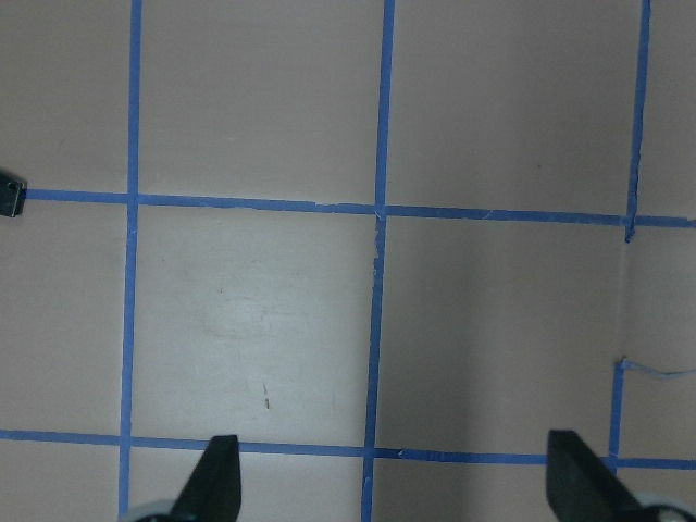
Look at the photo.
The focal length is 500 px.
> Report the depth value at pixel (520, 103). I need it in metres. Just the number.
0.483
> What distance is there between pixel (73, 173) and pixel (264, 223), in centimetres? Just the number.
19.1
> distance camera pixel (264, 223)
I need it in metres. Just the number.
0.490
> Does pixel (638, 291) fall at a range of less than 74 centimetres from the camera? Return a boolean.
true
